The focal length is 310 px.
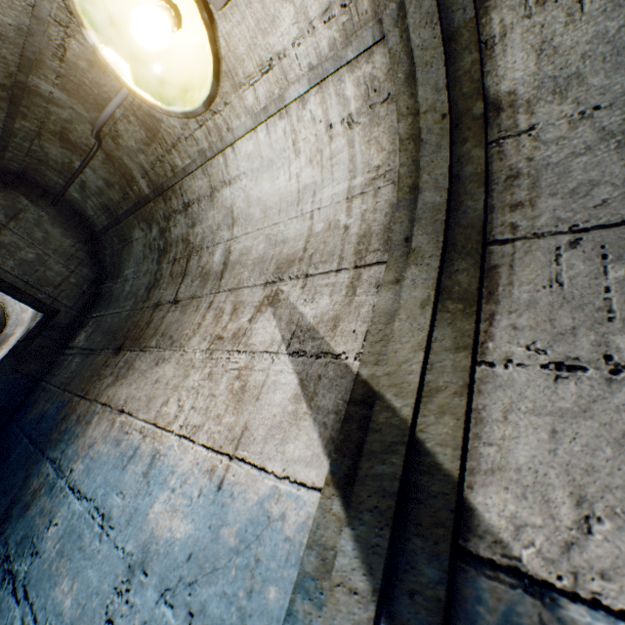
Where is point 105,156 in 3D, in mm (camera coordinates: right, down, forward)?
(-1488, -1122, 2252)

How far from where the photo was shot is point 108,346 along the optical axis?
222cm

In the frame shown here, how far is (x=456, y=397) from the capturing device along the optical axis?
0.61 m

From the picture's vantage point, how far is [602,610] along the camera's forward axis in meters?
0.39

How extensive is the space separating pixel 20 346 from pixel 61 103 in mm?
2037

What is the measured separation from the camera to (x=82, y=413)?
1.77 meters

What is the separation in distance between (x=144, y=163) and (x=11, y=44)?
0.74 meters

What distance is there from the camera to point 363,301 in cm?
96

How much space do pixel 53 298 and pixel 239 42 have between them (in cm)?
285

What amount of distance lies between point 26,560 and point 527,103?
232cm

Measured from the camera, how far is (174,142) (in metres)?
1.87

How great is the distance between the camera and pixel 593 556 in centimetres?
42

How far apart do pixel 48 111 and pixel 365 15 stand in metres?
2.11

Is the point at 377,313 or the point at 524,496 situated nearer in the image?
the point at 524,496

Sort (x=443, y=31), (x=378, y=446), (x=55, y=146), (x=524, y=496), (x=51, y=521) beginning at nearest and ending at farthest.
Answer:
(x=524, y=496), (x=378, y=446), (x=443, y=31), (x=51, y=521), (x=55, y=146)

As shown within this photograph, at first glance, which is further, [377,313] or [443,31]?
[443,31]

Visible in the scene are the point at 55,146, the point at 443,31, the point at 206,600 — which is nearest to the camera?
the point at 206,600

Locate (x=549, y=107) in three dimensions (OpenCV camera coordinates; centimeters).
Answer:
(62, -54, 82)

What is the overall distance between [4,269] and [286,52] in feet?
9.88

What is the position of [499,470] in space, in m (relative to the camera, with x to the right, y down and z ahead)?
(0.32, 0.27, 0.53)

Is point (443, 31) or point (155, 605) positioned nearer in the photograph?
point (155, 605)

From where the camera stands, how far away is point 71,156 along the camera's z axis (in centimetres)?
238

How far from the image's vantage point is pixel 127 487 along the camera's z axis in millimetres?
1114
